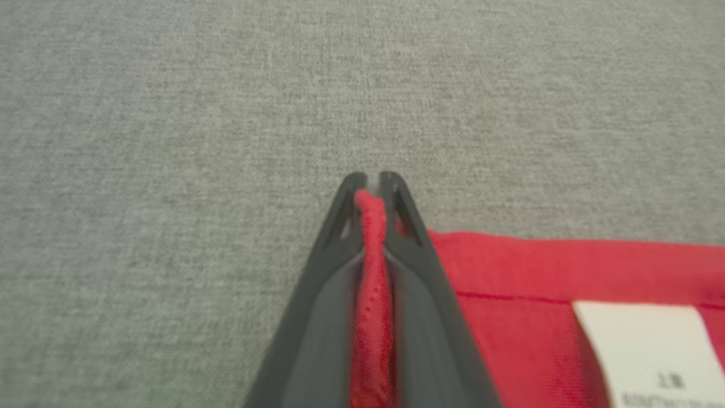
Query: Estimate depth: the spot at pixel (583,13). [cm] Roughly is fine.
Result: Around 16 centimeters.
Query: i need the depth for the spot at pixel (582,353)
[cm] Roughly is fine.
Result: Its depth is about 8 centimeters.
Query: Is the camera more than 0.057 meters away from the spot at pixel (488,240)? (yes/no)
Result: Yes
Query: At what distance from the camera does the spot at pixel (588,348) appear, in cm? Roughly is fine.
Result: It's roughly 8 centimeters from the lens.
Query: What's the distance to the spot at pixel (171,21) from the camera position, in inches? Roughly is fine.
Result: It's roughly 5 inches from the lens.
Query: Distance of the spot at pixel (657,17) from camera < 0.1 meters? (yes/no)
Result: No
